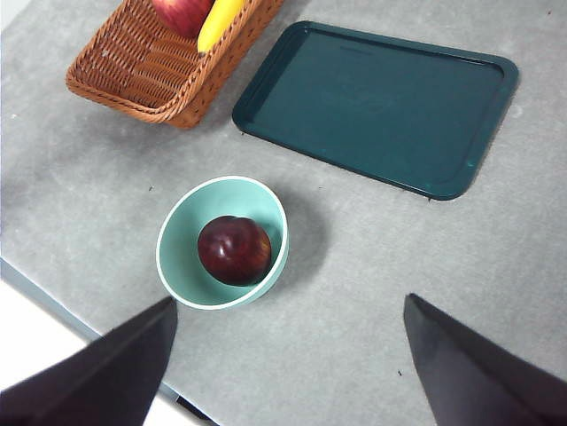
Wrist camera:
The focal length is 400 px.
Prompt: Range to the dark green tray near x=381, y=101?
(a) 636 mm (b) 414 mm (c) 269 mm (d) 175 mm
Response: (b)

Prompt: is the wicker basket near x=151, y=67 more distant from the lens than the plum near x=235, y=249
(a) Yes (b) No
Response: (a)

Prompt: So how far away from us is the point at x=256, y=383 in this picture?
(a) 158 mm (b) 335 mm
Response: (b)

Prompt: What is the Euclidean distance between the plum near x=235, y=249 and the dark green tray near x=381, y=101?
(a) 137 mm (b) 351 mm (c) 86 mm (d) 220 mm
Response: (d)

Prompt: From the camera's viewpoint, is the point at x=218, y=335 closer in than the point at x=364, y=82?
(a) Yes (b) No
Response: (a)

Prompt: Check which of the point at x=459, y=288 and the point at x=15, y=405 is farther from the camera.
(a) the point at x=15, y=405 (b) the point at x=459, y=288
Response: (b)

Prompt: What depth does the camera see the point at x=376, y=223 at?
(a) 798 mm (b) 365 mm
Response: (b)

